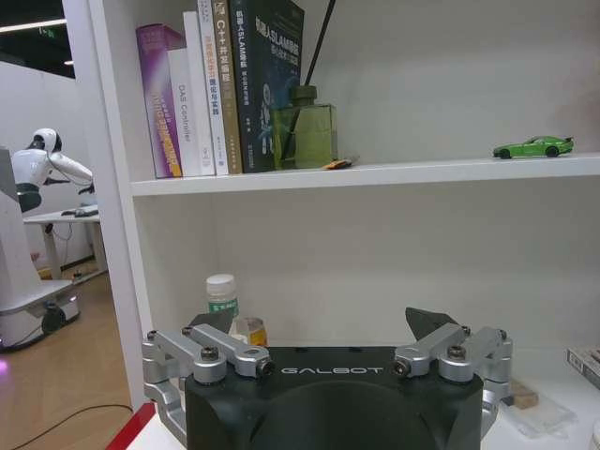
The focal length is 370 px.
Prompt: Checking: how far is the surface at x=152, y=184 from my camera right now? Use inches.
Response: That's 18.6 inches.

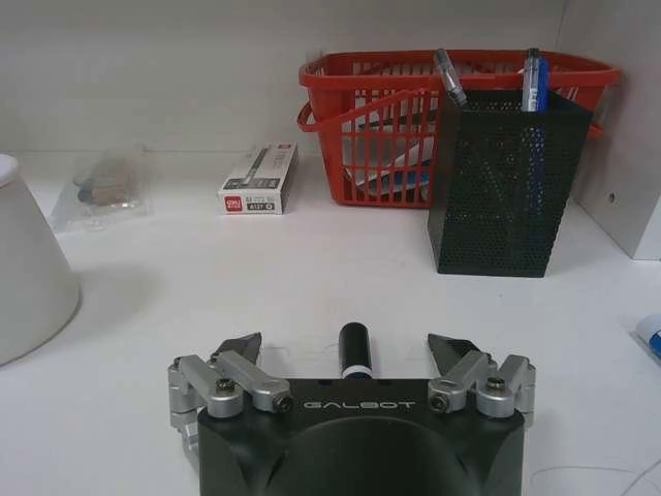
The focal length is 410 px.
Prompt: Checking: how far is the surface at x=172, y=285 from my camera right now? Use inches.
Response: That's 10.9 inches.

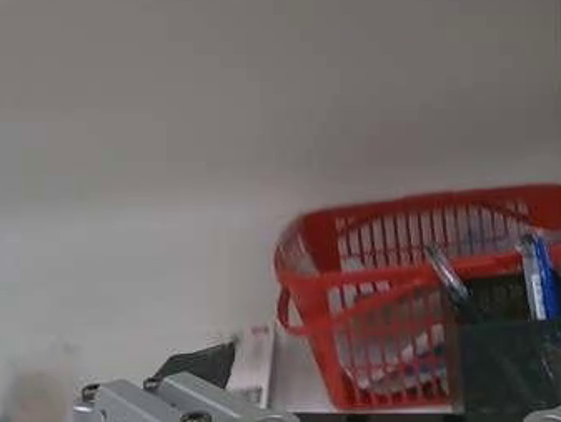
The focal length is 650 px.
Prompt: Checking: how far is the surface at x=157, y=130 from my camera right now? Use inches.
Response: That's 23.5 inches.

